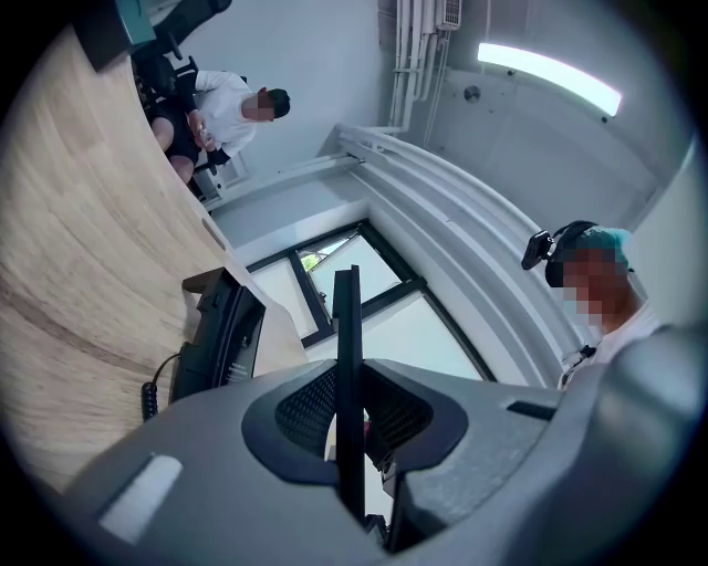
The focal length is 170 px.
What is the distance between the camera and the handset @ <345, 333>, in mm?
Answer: 111
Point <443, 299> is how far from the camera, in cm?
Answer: 122.2
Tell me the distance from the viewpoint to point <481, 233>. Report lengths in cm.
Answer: 89.0
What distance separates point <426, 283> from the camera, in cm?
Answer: 131.9
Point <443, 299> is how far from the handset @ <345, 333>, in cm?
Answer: 132.0
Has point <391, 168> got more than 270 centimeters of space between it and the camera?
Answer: No
